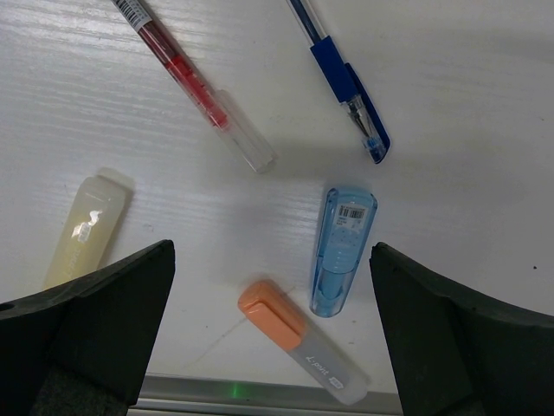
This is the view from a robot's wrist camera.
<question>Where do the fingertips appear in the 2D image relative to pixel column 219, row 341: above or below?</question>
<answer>In the 2D image, the fingertips are above pixel column 219, row 341.</answer>
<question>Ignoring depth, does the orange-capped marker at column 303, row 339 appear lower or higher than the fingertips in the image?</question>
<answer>In the image, the orange-capped marker at column 303, row 339 appears lower than the fingertips.</answer>
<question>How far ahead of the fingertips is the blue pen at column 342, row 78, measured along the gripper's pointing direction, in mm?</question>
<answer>That'd be 66mm.</answer>
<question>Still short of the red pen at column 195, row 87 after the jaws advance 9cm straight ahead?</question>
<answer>nope</answer>
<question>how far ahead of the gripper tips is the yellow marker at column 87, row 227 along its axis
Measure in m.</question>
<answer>Something like 0.026m.</answer>
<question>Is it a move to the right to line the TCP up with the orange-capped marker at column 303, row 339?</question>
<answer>yep</answer>
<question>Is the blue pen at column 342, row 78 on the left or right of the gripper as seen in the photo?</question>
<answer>Pretty sure it's right.</answer>
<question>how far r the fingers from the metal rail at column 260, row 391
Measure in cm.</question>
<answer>My estimate: 16.2cm.</answer>
